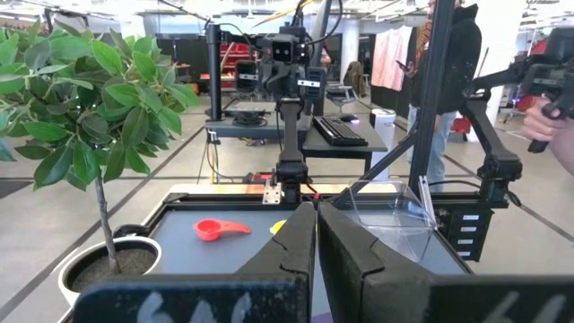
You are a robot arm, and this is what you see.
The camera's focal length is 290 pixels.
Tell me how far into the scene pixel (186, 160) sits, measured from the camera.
~297.5 cm

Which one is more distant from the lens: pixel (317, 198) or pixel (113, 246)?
pixel (317, 198)

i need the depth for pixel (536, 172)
~308.2 cm

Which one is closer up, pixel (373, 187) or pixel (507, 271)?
pixel (373, 187)

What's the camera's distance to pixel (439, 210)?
~82.6 cm

